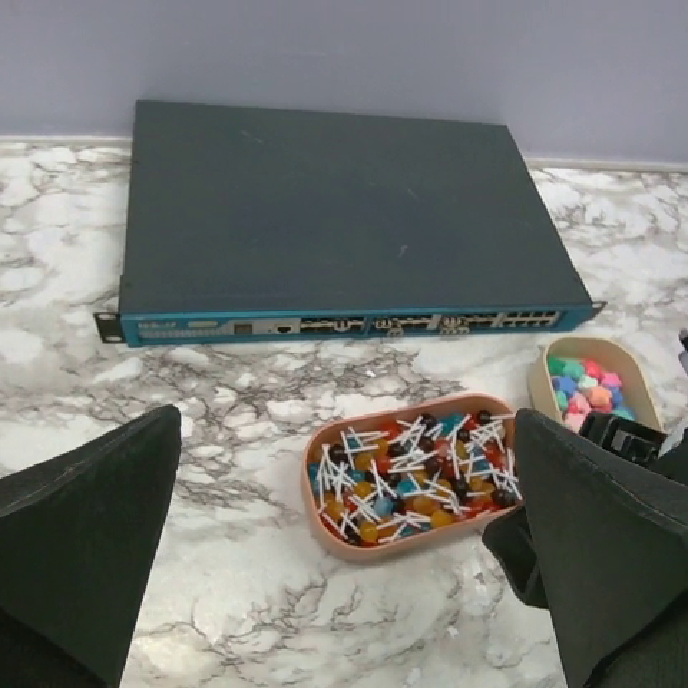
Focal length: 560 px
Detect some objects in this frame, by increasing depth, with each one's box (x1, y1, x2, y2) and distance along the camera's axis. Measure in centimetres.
oval tray of lollipops: [301, 393, 522, 562], 43.2 cm
black network switch: [97, 102, 601, 345], 52.9 cm
beige oval basket: [527, 337, 662, 431], 55.0 cm

